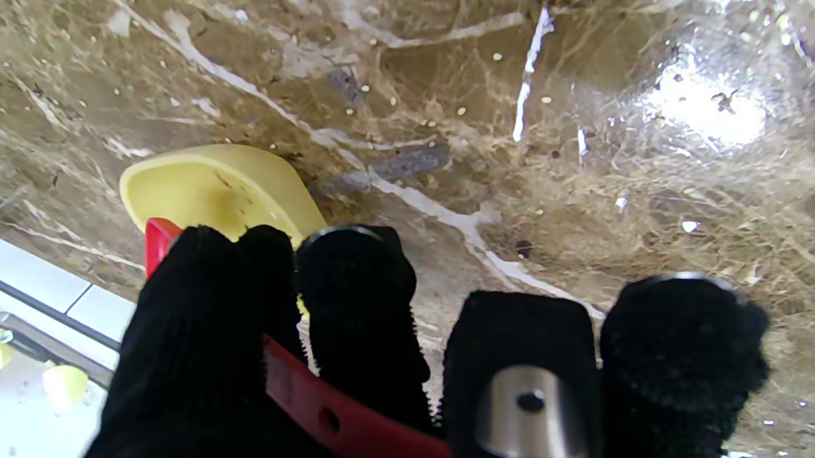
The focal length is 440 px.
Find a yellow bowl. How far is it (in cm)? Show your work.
Position in the image: (252, 186)
Opposite edges: (119, 183), (311, 198)
Span in the image = sqrt((311 - 119)^2 + (198 - 183)^2) = 193 px
True span ≈ 8.2 cm
Distance = focal length * true span / span in the image = 440 * 8.2 / 193 = 18.7 cm
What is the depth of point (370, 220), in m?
0.21
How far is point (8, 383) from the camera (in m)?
0.42
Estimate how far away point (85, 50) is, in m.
0.20
